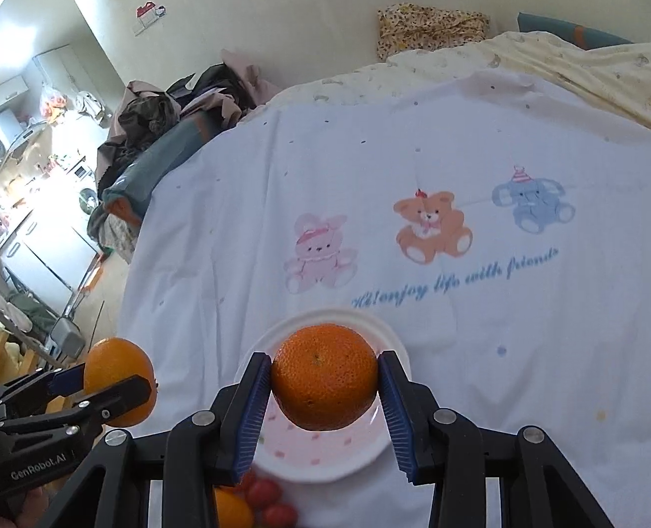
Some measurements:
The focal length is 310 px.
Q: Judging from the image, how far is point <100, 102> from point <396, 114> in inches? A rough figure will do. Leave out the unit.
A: 121
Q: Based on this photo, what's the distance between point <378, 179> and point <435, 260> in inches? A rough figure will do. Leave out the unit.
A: 8
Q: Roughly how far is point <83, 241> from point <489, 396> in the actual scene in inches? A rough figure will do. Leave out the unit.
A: 117
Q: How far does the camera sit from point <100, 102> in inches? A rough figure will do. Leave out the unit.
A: 83
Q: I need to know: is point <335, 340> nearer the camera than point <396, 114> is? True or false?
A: true
